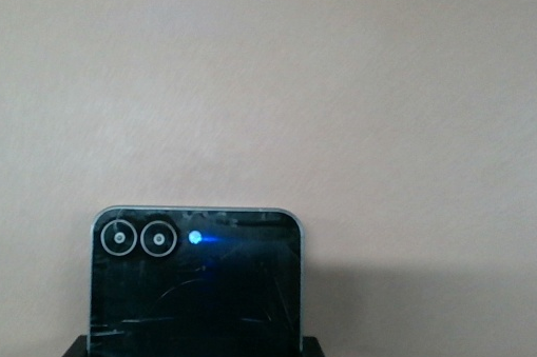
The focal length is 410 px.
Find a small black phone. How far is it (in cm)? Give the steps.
Position in the image: (195, 332)
Edge pixels: (89, 327), (300, 331)
Size in pixels = √((300 - 89)² + (331 - 327)²) = 211 px
Physical size ≈ 7.4 cm
Depth = focal length × physical size / size in pixels = 410 × 7.4 / 211 = 14.4 cm
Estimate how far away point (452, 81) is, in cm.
15.7
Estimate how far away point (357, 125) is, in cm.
15.8
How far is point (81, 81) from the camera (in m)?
0.161
